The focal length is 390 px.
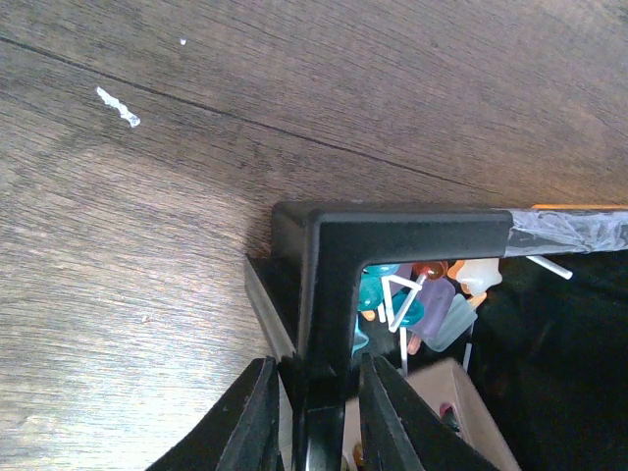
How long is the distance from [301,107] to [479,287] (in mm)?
103

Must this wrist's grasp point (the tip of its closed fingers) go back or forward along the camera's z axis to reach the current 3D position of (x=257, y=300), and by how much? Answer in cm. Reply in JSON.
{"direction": "forward", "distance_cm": 2.7}

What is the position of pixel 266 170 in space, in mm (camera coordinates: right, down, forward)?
(-19, -25, 138)

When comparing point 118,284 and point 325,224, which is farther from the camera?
point 118,284

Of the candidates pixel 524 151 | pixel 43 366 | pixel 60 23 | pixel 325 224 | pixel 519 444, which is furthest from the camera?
pixel 524 151

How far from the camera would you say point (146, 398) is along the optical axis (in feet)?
0.474

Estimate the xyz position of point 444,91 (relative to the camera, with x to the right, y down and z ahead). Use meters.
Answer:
(0.051, -0.059, 0.153)

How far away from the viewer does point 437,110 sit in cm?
15.4

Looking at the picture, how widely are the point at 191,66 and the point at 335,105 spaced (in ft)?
0.165

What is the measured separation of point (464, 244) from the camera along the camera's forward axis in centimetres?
7.8

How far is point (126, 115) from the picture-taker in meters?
0.120

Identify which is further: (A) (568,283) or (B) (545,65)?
(B) (545,65)

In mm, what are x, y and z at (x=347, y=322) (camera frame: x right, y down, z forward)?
(6, 16, 73)

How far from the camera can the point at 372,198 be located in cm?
15.4

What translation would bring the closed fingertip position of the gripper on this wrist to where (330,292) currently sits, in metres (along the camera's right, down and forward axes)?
(0.002, -0.025, -0.026)

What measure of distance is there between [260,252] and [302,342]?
75mm

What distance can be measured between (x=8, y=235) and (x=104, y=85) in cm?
5.5

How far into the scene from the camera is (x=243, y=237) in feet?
0.464

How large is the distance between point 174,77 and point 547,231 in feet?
0.379

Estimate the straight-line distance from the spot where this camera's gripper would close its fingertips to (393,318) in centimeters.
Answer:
6.6

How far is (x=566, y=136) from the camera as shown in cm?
17.8

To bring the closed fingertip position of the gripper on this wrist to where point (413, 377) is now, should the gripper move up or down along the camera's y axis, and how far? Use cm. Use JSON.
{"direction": "down", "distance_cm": 2.5}

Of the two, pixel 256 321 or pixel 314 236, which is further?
pixel 256 321

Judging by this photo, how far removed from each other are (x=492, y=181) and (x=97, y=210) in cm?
15.7

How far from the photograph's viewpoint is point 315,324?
71 mm

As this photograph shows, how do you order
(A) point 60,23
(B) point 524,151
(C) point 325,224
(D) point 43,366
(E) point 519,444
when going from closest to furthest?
(C) point 325,224 → (A) point 60,23 → (D) point 43,366 → (E) point 519,444 → (B) point 524,151

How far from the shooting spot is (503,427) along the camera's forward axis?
0.159m
